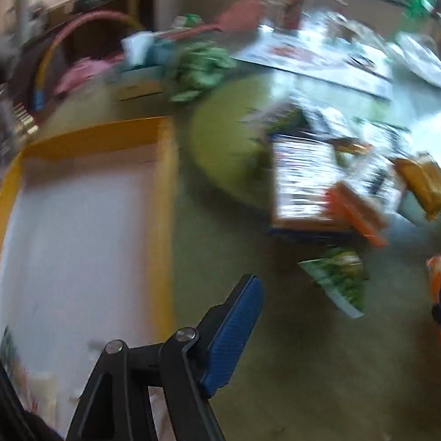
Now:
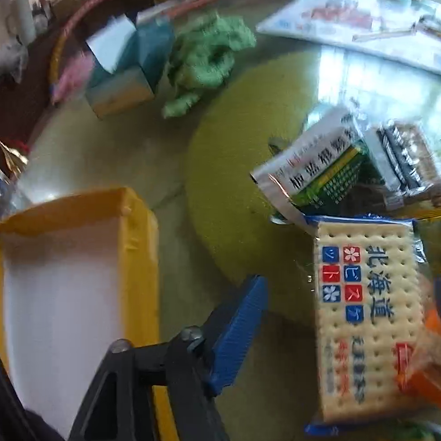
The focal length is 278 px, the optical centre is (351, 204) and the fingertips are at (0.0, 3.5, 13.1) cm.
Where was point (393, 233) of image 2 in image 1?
[318, 144]
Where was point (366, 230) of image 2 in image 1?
[302, 142]
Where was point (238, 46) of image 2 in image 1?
[224, 65]
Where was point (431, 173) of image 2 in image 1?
[346, 129]
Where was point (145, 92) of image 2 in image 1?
[156, 86]
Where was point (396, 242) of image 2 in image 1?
[320, 148]
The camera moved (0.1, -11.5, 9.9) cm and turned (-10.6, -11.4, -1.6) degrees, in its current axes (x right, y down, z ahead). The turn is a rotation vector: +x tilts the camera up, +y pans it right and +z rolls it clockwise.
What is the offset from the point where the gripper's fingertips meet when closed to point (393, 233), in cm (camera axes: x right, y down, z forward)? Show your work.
Match in image 1: (318, 144)
Lens distortion: small
Without the rotation = (318, 144) rotated by (10.6, 11.4, 1.6) degrees = (376, 87)
Parallax in y = 87 - 233 = -146 px
Pixels from centre = 87 - 204 = -117 px
Depth = (focal length × move down - pixels from centre × move ahead) / parallax = (278 × (-11.5) - (-117) × 9.9) / (-146) = (-3197 - (-1158.3)) / (-146) = -2038.7 / (-146) = 14.0 cm
Right of the camera = (x - centre x) × depth / focal length = (393 - 351) × 14.0 / 278 = 2.1 cm
Down from the camera = (y - centre y) × depth / focal length = (233 - 204) × 14.0 / 278 = 1.5 cm
From the fingertips = (right, down, depth) - fingertips = (2.1, 1.5, 14.0) - (0.0, 3.5, 13.1) = (2.1, -2.0, 0.9) cm
Between the fingers? maybe
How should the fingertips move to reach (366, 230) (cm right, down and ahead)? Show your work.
Match in image 1: (302, 142)
Lens distortion: small
Without the rotation = (302, 142) rotated by (10.6, 11.4, 1.6) degrees = (359, 86)
Parallax in y = 86 - 230 = -144 px
Pixels from centre = 86 - 204 = -118 px
Depth = (focal length × move down - pixels from centre × move ahead) / parallax = (278 × (-11.5) - (-118) × 9.9) / (-144) = (-3197 - (-1168.2)) / (-144) = -2028.8 / (-144) = 14.1 cm
Right of the camera = (x - centre x) × depth / focal length = (366 - 351) × 14.1 / 278 = 0.8 cm
Down from the camera = (y - centre y) × depth / focal length = (230 - 204) × 14.1 / 278 = 1.3 cm
From the fingertips = (right, down, depth) - fingertips = (0.8, 1.3, 14.1) - (0.0, 3.5, 13.1) = (0.8, -2.2, 1.0) cm
Between the fingers? no
